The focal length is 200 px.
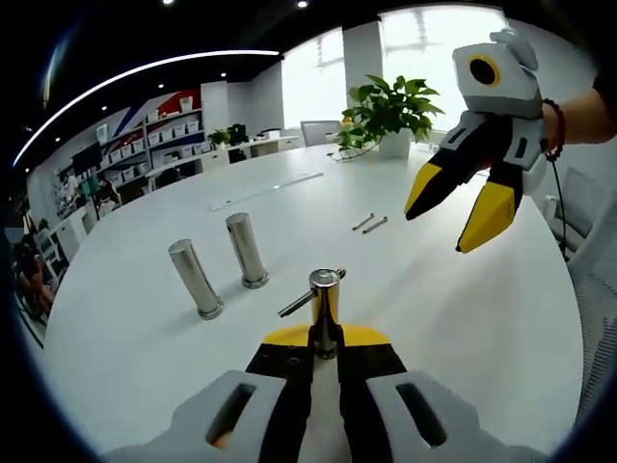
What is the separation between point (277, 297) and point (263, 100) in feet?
17.919

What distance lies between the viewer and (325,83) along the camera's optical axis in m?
2.789

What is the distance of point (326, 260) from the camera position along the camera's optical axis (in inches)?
8.00

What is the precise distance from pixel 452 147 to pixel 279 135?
4.147 m

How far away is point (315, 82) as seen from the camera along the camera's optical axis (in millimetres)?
2920

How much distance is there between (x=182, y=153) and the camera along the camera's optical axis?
12.540ft

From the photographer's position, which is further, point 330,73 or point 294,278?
point 330,73

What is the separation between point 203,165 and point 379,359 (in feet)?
9.644

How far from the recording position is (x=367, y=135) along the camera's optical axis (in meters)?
0.678

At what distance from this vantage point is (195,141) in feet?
12.979

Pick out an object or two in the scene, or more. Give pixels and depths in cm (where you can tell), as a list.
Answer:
- cotter pin (298, 304)
- upright metal pin (324, 293): 8.9 cm

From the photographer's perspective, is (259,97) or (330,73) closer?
(330,73)

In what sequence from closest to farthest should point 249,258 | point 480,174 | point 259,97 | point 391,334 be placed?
point 391,334
point 249,258
point 480,174
point 259,97

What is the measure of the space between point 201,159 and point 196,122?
2783mm

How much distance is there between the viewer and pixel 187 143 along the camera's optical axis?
12.554ft

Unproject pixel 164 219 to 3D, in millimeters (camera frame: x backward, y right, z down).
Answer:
(-342, -335, -34)

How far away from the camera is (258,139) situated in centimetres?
340.1

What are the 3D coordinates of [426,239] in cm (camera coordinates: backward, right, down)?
(-22.4, 12.8, 0.5)
